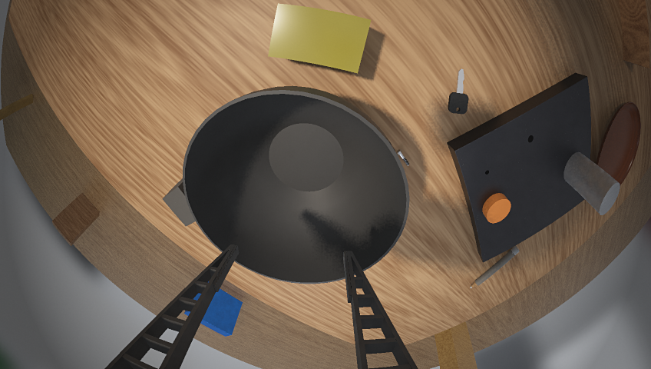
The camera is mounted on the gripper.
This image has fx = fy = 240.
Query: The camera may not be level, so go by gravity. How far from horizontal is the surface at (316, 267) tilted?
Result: 85°
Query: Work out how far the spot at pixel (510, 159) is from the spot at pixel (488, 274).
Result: 20 centimeters
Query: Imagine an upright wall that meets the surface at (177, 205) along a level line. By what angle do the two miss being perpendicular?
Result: 0°
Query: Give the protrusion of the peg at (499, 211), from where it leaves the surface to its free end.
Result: 1 centimeter
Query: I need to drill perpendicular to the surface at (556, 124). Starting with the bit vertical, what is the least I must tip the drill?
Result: 0°
